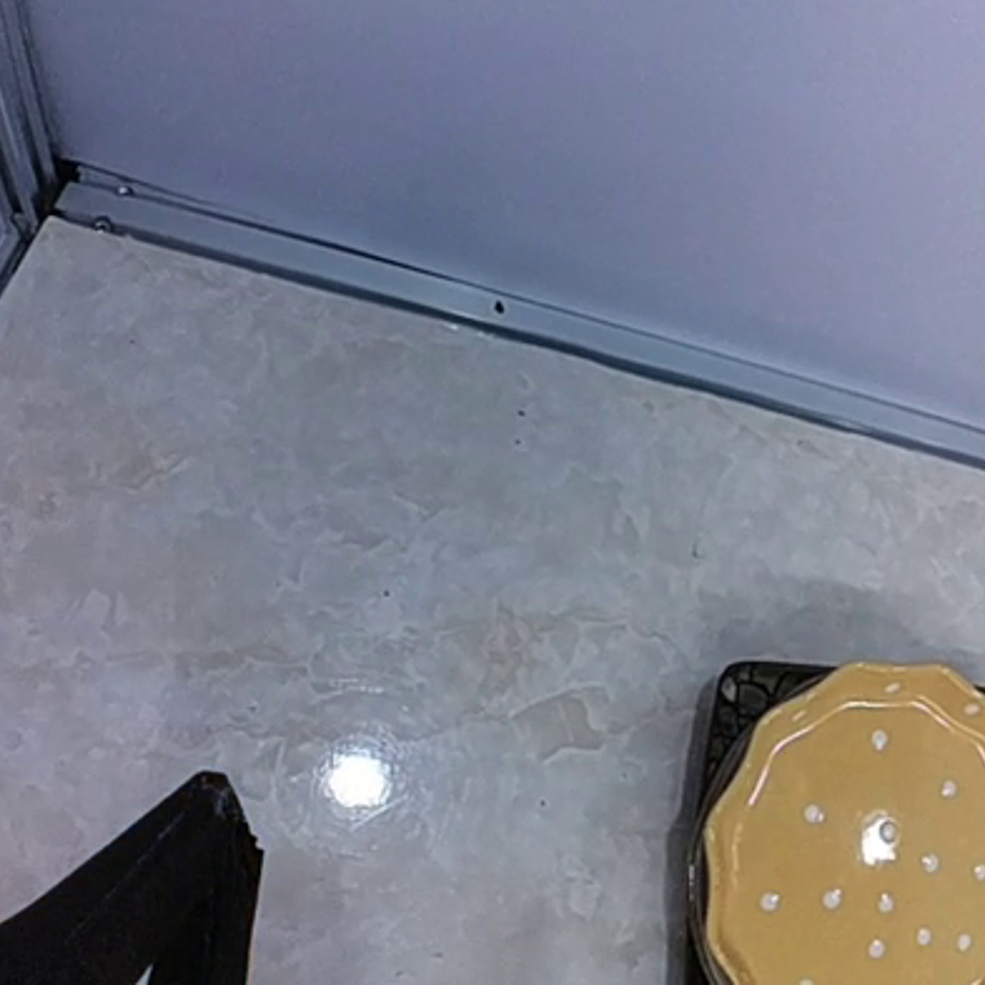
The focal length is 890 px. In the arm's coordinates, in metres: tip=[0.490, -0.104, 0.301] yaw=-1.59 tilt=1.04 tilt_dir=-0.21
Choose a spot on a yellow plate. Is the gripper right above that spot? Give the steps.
Yellow plate: at (850, 835)
Spot straight below the gripper: (408, 856)
Offset right in the picture ≈ 0.188 m
Offset up in the picture ≈ 0.006 m
Picture right, in the arm's axes = (cos(yaw), sin(yaw)) = (cos(-1.59), sin(-1.59)) = (-0.019, -1.000)
Picture up, in the arm's axes = (-sin(yaw), cos(yaw)) = (1.000, -0.019)
Move = offset right · picture right + offset up · picture up = 0.188 · (-0.019, -1.000) + 0.006 · (1.000, -0.019) = (0.002, -0.188) m
Goal = tip + move = (0.490, -0.104) + (0.002, -0.188) = (0.492, -0.292) m
Length of the move = √(0.002² + (-0.188)²) = 0.188 m
Lined up (within 0.02 m)? 0.188 ≥ 0.02, so no
